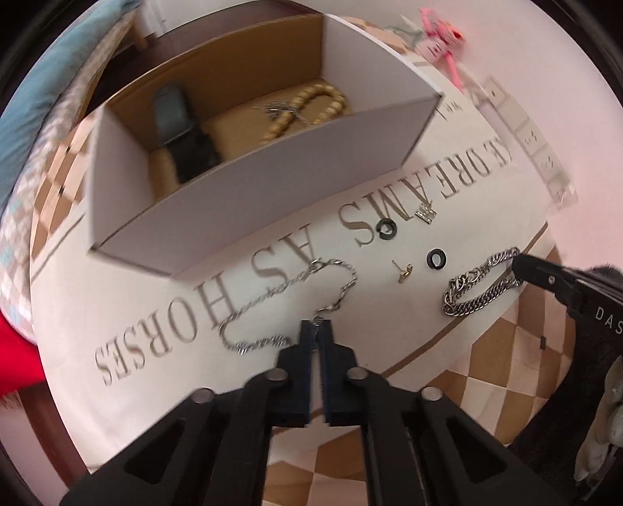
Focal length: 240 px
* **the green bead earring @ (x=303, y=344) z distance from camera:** Green bead earring not found.
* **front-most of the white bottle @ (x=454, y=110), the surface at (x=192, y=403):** Can't see any white bottle.
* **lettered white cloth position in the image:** (x=389, y=311)
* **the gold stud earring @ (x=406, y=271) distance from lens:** 144 millimetres.
